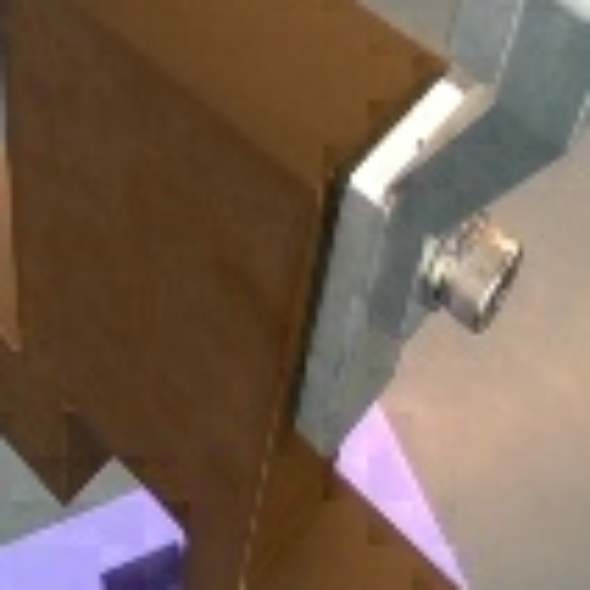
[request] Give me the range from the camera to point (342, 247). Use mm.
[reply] around 125 millimetres
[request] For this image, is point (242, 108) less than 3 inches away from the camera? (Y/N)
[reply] N
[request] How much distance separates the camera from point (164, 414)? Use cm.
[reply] around 16.3 centimetres
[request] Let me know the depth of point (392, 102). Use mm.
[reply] around 131 millimetres
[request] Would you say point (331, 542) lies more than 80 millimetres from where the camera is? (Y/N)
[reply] Y
